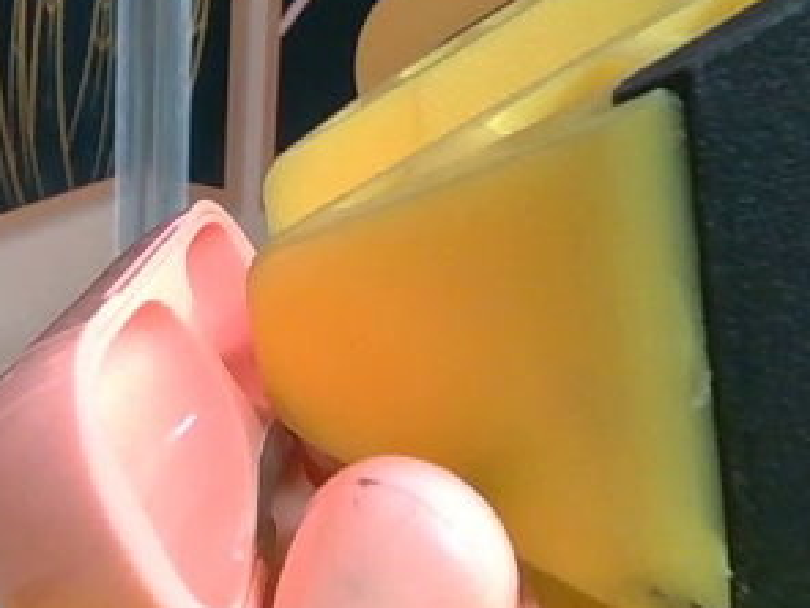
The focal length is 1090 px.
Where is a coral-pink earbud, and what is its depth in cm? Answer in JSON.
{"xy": [392, 606], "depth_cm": 6.4}
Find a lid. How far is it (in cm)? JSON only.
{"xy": [108, 456], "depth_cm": 5.9}
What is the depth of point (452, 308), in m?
0.07
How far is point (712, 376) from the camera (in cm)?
6.4
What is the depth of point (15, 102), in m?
0.74
